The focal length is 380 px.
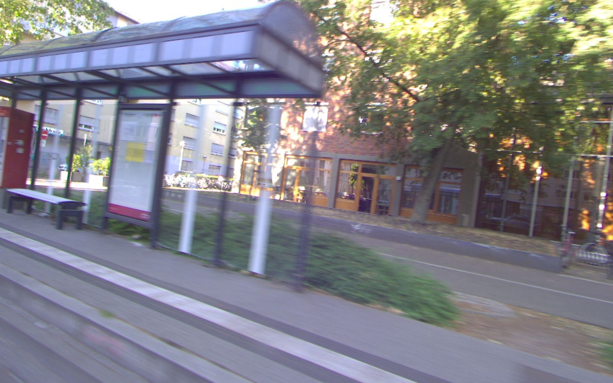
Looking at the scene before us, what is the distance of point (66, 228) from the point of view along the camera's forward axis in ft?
21.9

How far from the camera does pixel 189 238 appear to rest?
5474 mm

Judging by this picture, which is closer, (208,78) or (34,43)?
(208,78)

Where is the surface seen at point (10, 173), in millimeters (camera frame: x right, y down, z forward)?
(-5959, -356, 7558)

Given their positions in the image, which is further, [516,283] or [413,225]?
[413,225]

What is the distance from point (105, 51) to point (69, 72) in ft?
2.45

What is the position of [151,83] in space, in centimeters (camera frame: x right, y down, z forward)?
(-248, -166, 605)

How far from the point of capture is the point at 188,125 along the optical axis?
4621cm

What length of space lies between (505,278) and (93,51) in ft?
28.5

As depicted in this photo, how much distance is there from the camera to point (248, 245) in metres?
5.85

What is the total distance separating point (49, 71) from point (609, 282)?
12.3 metres

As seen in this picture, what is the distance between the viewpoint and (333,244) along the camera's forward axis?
5814 millimetres

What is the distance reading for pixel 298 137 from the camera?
24857mm

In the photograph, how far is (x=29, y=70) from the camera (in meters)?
5.36

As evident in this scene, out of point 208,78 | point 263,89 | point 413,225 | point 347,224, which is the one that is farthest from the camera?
point 413,225

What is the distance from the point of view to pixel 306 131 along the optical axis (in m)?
24.6

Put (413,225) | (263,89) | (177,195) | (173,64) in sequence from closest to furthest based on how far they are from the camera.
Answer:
(173,64) → (263,89) → (413,225) → (177,195)

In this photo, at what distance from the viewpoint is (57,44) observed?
5178 mm

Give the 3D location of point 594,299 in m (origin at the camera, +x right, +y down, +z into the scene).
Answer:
(5.49, 1.98, 7.52)

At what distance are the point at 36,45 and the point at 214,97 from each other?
9.06 ft

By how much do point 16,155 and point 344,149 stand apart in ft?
58.2

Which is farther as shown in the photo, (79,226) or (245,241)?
(79,226)

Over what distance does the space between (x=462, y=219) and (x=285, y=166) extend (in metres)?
11.3
